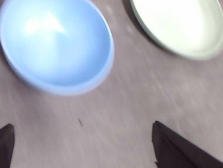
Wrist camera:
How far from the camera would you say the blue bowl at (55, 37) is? 0.364 meters
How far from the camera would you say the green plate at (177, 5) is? 0.499 meters
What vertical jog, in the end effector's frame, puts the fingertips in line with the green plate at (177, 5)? up by 0.003 meters
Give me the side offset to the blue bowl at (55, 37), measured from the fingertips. left by 0.040 meters
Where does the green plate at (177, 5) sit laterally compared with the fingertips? right by 0.174 meters
